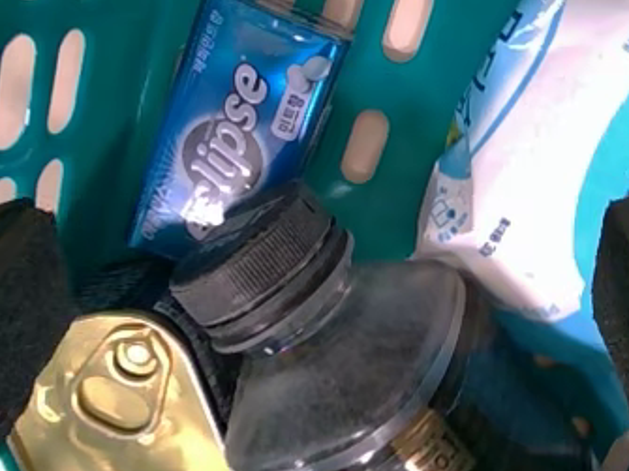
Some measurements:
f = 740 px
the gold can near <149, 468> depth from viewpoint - 0.198 m
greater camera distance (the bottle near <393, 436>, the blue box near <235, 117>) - The blue box
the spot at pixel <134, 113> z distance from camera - 0.209 m
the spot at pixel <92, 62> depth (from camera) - 0.181 m
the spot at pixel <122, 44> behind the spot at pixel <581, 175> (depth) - 0.027 m
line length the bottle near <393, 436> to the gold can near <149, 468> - 0.075 m
